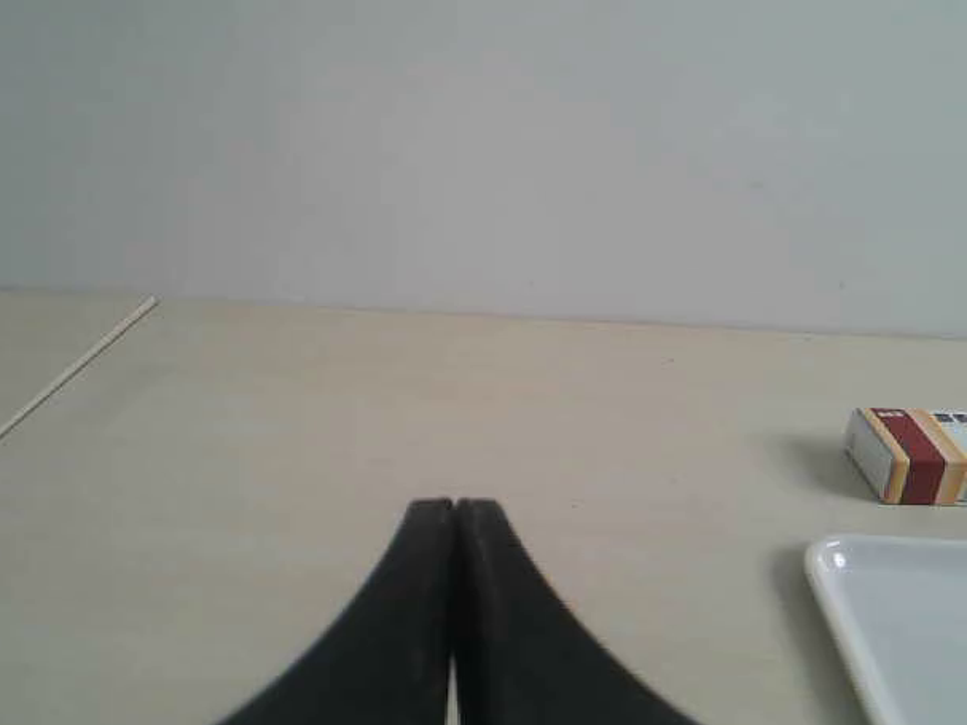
| the white tray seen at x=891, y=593 offset from gripper (L/R) (centimetres) | right by 21.4 |
| gripper-frame vertical shift to the white tray (centimetres) | down by 17.9 |
| forward distance from the gripper tips along the approach axis to the white tray (centimetres) | 22.3 |
